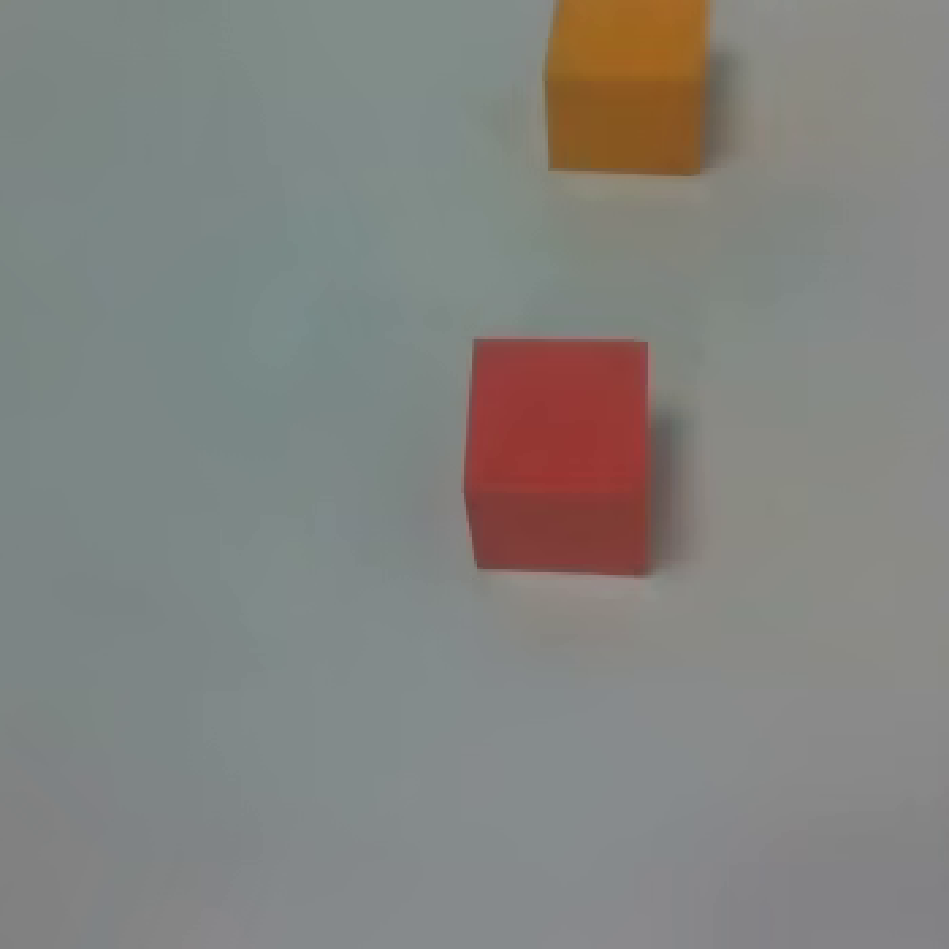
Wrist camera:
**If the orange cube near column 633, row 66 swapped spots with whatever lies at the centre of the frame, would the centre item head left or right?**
Right.

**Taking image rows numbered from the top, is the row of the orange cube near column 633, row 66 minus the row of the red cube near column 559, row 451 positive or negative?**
Negative.

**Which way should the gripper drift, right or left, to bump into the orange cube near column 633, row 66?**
Right.

